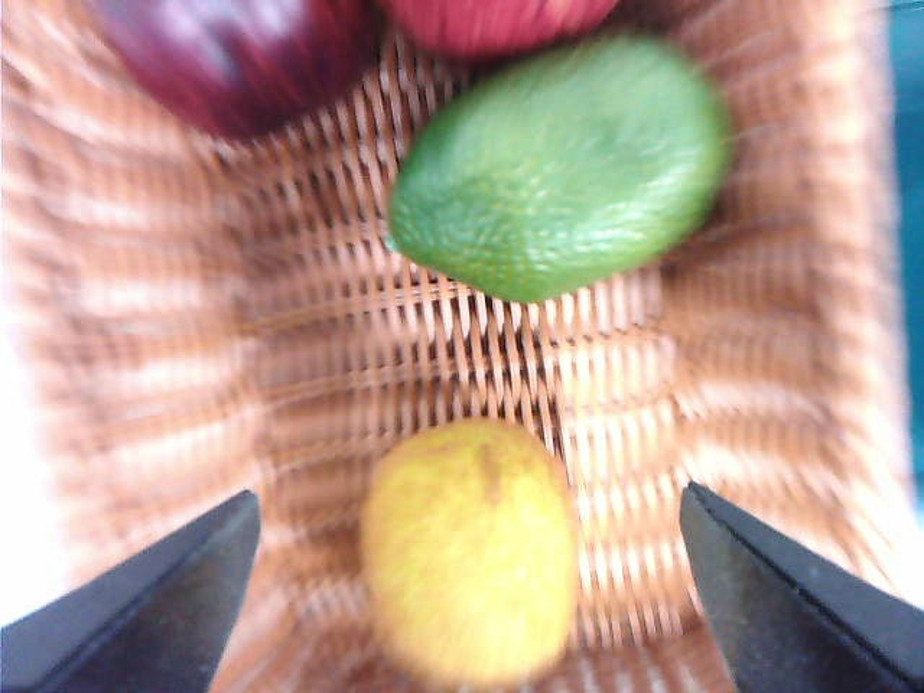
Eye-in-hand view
Counting only the direction the gripper points, the oval green fruit seen at (562,169) is ahead of the jaw tips by 4 centimeters.
Counting only the direction the gripper points, the dark purple fruit seen at (233,59) is ahead of the jaw tips by 6 centimeters.
Straight-line range from the fingertips to the small oval orange-brown fruit: 4 centimeters.
